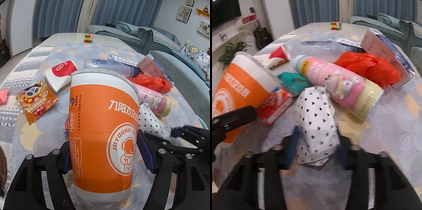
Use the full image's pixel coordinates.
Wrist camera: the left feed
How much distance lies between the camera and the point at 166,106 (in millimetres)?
188

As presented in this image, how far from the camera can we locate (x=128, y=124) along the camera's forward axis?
85mm

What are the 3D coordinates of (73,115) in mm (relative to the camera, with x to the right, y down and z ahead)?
(-27, 9, 83)

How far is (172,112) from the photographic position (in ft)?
0.803

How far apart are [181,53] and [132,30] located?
814 millimetres

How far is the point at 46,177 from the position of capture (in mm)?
93

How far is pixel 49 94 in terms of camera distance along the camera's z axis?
180 millimetres

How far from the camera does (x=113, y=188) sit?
0.207 ft

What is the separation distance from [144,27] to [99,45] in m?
1.734

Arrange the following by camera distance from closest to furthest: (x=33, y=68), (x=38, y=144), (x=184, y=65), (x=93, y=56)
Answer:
(x=38, y=144)
(x=33, y=68)
(x=93, y=56)
(x=184, y=65)

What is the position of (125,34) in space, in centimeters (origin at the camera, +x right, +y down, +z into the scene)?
(27.1, -98.8, 111.4)

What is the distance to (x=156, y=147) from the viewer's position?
0.266ft

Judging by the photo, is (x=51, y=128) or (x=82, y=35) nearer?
(x=51, y=128)

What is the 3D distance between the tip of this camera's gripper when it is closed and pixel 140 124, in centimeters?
6.8

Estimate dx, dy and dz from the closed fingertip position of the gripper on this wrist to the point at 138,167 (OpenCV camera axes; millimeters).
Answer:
(47, 64, 1)

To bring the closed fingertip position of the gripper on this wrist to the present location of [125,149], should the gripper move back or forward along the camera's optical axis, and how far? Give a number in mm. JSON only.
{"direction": "back", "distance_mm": 52}

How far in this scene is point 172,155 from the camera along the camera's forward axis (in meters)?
0.063

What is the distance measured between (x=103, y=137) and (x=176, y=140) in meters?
0.208

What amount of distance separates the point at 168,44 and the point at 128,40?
1.927 ft

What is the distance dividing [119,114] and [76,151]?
0.048 metres

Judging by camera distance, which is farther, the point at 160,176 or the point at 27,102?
the point at 27,102

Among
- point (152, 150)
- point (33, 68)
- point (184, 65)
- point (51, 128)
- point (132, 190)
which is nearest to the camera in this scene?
point (152, 150)

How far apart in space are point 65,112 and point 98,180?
0.453 feet

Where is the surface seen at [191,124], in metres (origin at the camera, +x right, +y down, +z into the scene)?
(0.281, 0.062, 0.230)

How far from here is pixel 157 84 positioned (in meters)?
0.212

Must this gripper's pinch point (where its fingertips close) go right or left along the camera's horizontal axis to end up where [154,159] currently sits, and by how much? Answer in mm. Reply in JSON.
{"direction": "right", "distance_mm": 34}

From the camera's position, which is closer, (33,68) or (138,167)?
(138,167)
